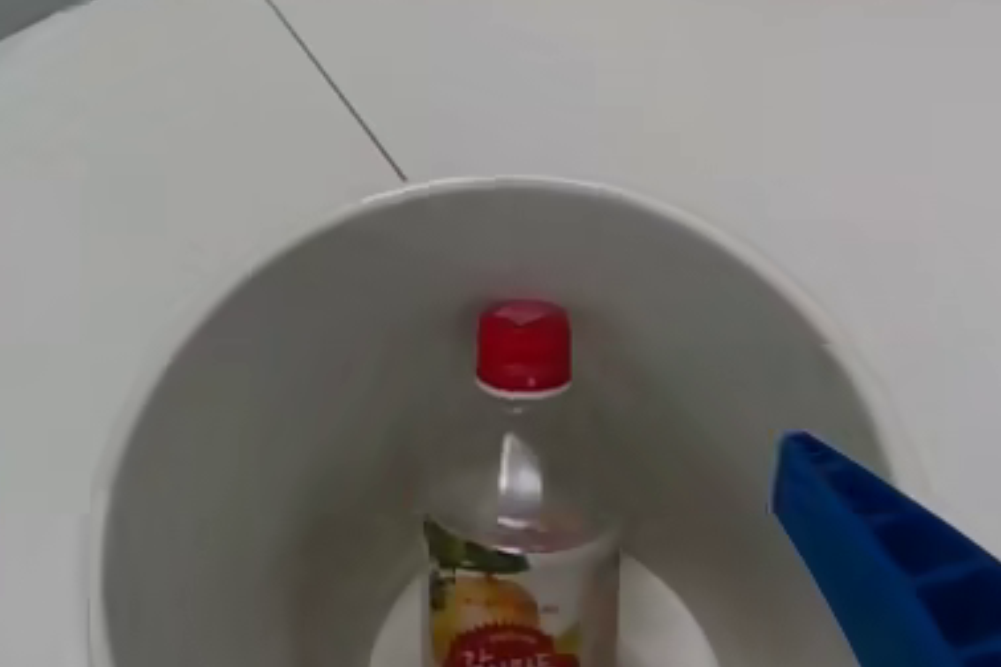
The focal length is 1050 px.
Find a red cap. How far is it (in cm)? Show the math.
Position in the image: (520, 342)
Edge pixels: (477, 346), (570, 346)
Apparent size = 570 - 477 = 93 px
Physical size ~ 3.1 cm
Depth = focal length * physical size / apparent size = 1050 * 3.1 / 93 = 35.0 cm
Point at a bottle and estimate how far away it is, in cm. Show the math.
Position in the image: (520, 578)
Edge pixels: (426, 612), (616, 615)
Apparent size = sqrt((616 - 426)**2 + (615 - 612)**2) = 190 px
Physical size ~ 6.4 cm
Depth = focal length * physical size / apparent size = 1050 * 6.4 / 190 = 35.4 cm
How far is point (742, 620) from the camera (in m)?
0.418
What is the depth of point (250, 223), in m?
0.640
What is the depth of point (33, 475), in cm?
55.5
